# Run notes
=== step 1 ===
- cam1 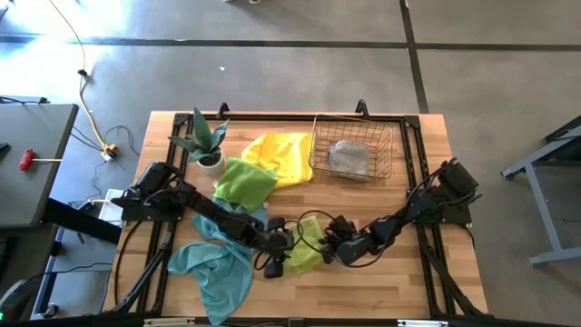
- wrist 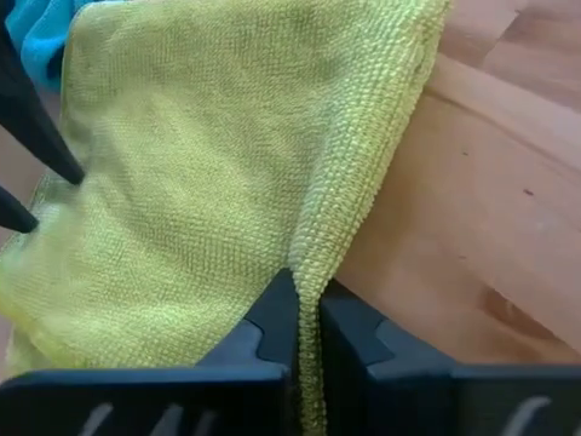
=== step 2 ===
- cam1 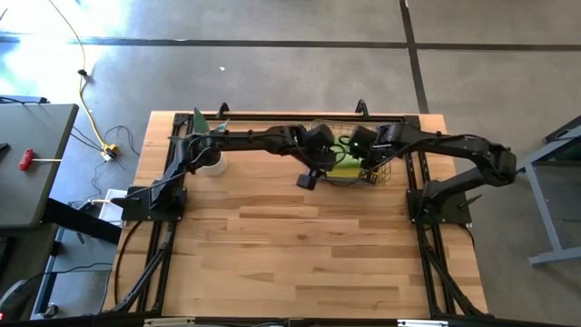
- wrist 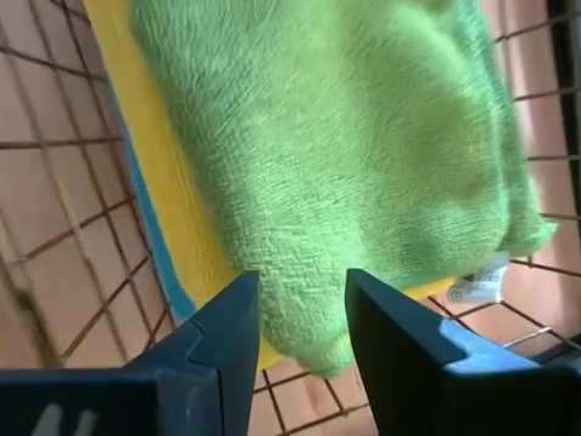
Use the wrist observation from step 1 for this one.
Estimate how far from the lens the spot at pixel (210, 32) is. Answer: The spot at pixel (210, 32) sits about 13.3 centimeters away.
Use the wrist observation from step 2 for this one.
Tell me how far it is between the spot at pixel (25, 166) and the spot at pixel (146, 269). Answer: ~8.1 centimeters
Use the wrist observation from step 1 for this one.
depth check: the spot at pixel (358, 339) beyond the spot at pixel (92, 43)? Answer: No.
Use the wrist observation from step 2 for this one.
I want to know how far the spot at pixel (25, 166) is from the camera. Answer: Close to 19.0 centimeters.
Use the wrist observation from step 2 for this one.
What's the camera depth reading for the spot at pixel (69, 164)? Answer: The camera is 19.5 centimeters from the spot at pixel (69, 164).
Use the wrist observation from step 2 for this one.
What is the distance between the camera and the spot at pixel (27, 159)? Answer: About 18.9 centimeters.
